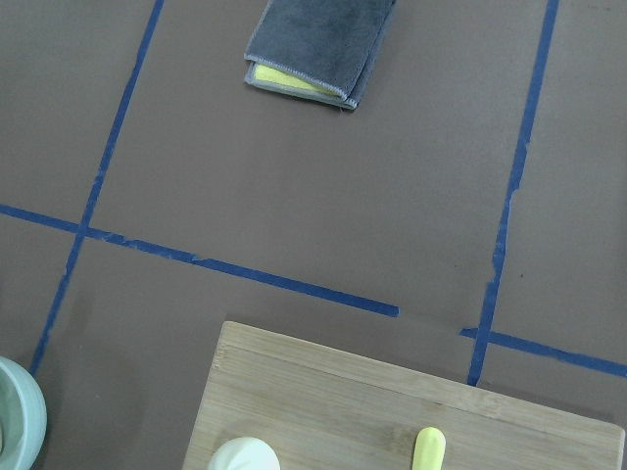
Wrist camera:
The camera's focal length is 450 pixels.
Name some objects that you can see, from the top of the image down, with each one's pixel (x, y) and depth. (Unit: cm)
folded gray cloth: [326, 51], 44.0 cm
yellow cloth: [263, 72], 45.2 cm
wooden cutting board: [319, 407], 37.8 cm
light green bowl: [23, 407], 37.7 cm

